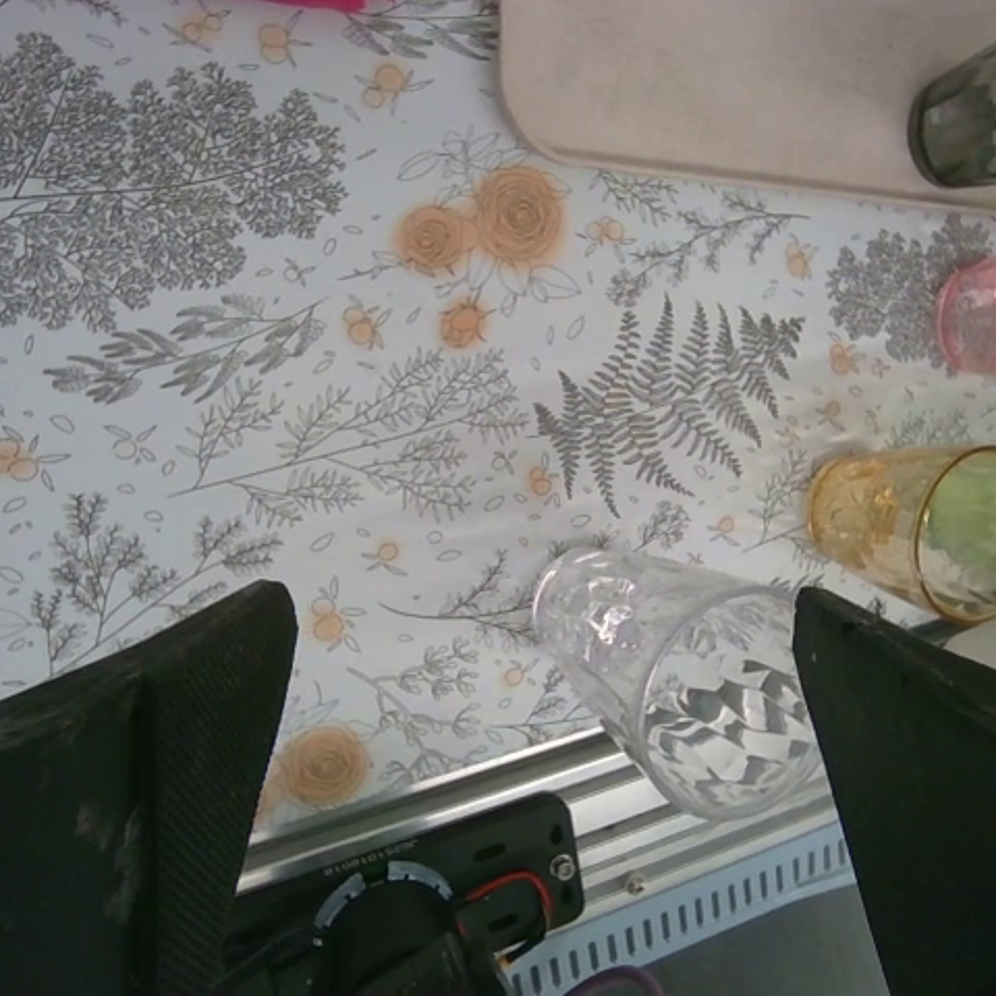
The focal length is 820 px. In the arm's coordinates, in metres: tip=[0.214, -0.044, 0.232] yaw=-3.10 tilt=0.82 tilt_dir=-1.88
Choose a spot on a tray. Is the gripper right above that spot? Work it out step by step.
Tray: at (737, 92)
Going straight down, the gripper lands at: (372, 490)
Error right in the image ≈ 0.180 m
Error up in the image ≈ 0.189 m
Image right, in the arm's axes = (cos(yaw), sin(yaw)) = (cos(-3.10), sin(-3.10)) = (-0.999, -0.042)
Image up, in the arm's axes = (-sin(yaw), cos(yaw)) = (0.042, -0.999)
Move = error right × image right + error up × image up = 0.180 × (-0.999, -0.042) + 0.189 × (0.042, -0.999) = (-0.172, -0.196) m
New position = tip + move = (0.214, -0.044) + (-0.172, -0.196) = (0.042, -0.240) m
Length of the move = √((-0.172)² + (-0.196)²) = 0.261 m
Lined up (within 0.02 m)? 0.261 ≥ 0.02, so no
